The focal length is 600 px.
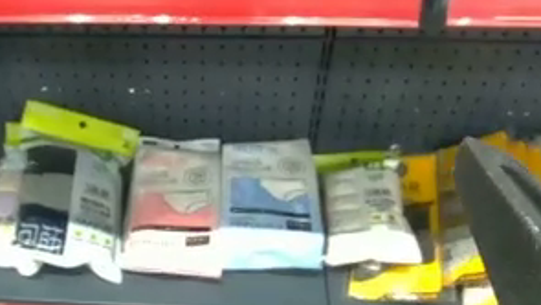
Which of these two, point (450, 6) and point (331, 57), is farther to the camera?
point (331, 57)

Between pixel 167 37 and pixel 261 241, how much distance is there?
281mm

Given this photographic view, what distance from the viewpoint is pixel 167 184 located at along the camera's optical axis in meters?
0.758

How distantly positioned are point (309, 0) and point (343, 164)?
1.616ft

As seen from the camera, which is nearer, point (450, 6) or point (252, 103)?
point (450, 6)

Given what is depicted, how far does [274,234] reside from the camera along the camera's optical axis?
703 millimetres

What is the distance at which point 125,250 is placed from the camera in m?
0.679

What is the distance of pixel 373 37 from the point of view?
78.5 centimetres

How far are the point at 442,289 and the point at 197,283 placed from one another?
28.3 centimetres

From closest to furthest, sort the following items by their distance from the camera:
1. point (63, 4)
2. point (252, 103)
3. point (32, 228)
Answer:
1. point (63, 4)
2. point (32, 228)
3. point (252, 103)

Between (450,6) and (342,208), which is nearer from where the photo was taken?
(450,6)

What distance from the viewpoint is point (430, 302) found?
0.708 m

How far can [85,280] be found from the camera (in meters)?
0.679

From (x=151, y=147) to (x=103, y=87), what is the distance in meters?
0.105

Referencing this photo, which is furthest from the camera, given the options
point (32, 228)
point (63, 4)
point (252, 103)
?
point (252, 103)

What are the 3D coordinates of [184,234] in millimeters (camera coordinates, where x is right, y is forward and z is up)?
(-101, 697, -97)

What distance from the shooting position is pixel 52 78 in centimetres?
77.5

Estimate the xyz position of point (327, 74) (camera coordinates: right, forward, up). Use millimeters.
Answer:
(74, 811, 101)

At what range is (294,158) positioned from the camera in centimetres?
81.0

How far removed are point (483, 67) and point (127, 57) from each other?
0.461 meters

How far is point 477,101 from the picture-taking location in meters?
0.855

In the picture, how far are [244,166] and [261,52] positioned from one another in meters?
0.149

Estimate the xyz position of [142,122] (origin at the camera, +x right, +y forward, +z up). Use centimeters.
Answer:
(-18.1, 83.3, 4.3)
